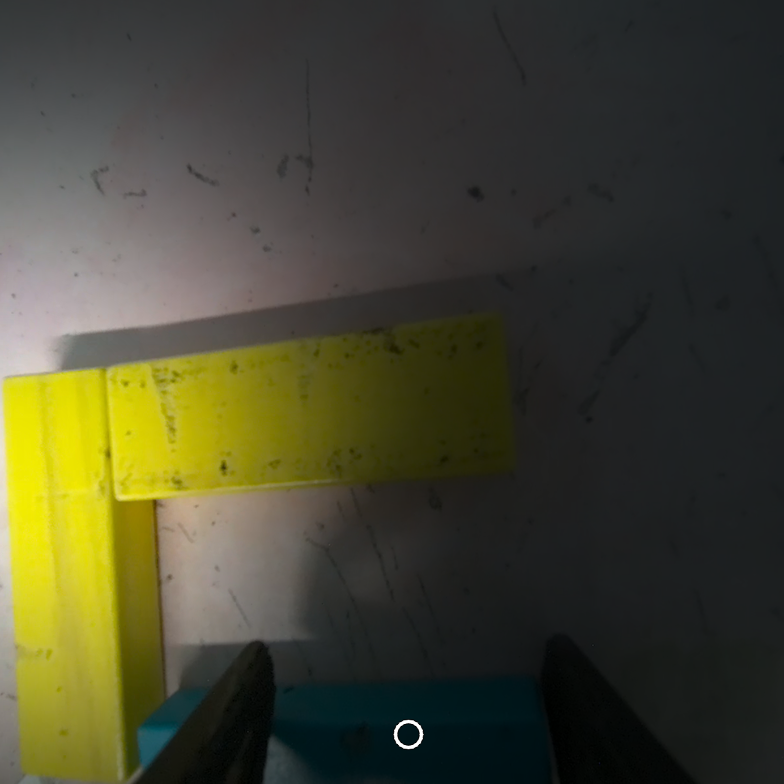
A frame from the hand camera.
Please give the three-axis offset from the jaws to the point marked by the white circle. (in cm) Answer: right: 0.2 centimeters, down: 0.8 centimeters, back: 1.0 centimeters
